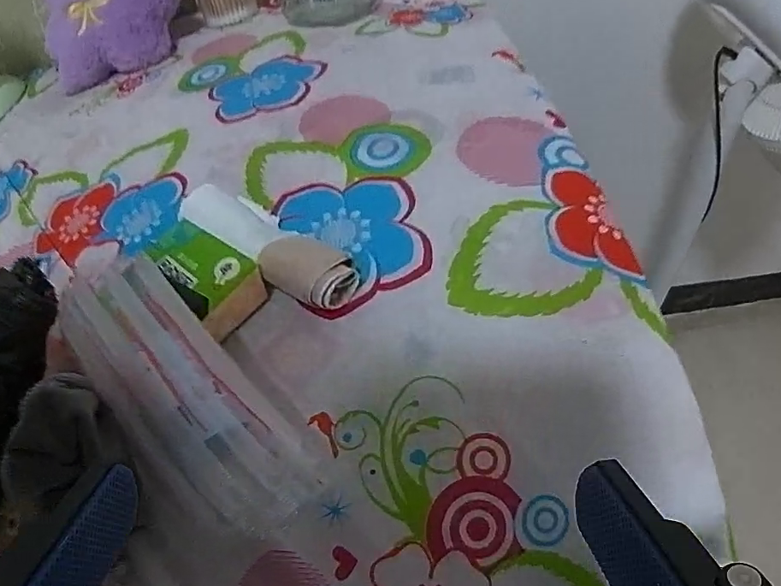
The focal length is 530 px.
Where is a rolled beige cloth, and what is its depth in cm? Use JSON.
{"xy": [318, 268], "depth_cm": 19.8}
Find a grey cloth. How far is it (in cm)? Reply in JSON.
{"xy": [53, 430], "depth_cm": 13.1}
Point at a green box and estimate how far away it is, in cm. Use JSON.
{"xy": [215, 268], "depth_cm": 19.6}
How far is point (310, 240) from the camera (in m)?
0.208
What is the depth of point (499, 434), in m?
0.164
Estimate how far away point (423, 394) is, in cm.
17.7
